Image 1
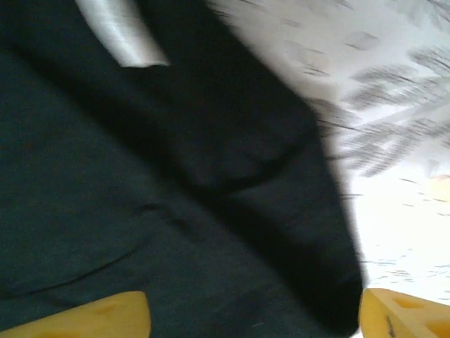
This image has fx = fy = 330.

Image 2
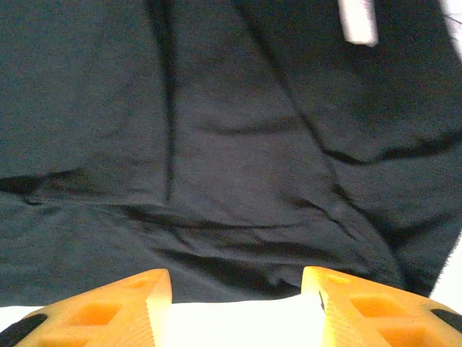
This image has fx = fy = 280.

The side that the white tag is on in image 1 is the left.
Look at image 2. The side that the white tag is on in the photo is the right.
